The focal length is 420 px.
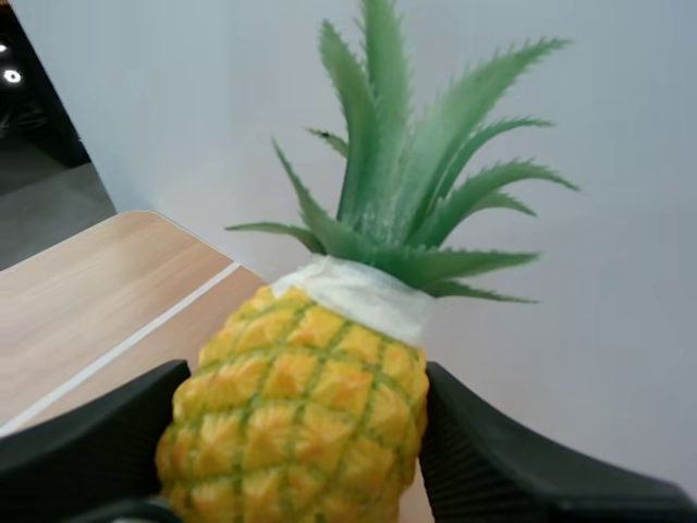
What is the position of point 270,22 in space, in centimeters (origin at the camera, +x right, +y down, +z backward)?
(-5.8, -17.6, -30.2)

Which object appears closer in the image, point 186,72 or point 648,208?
point 648,208

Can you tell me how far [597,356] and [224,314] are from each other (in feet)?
1.235

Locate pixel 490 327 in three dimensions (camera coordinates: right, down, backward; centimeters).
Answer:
(11.4, 5.0, -34.5)

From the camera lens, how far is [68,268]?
533mm

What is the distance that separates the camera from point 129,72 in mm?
460

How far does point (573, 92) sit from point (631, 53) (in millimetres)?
28

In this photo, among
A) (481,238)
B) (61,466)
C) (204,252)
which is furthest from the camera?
(204,252)

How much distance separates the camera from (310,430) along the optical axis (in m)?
0.074

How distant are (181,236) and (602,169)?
0.524 m

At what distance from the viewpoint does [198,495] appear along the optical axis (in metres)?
0.077

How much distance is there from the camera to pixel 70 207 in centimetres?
172.4

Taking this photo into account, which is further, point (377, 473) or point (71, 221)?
point (71, 221)

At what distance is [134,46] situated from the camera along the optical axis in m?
0.423

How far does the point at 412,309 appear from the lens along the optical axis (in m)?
0.095

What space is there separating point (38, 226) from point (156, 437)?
6.355ft

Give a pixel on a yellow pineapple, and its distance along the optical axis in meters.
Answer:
(301,424), 0.074 meters

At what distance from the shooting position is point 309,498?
0.241 feet
